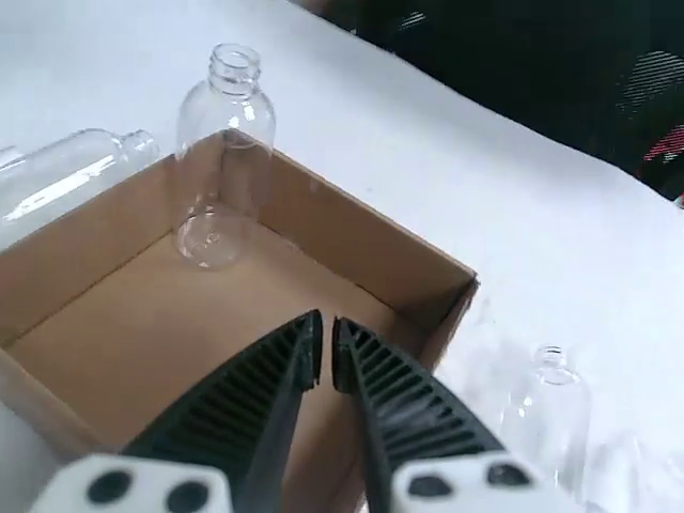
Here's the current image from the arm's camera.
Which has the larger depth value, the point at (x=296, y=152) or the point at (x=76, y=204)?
the point at (x=296, y=152)

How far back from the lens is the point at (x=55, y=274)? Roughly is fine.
21 centimeters

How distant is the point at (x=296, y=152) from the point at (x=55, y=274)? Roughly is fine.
18 centimeters

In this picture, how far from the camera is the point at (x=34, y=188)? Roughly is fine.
26 centimeters

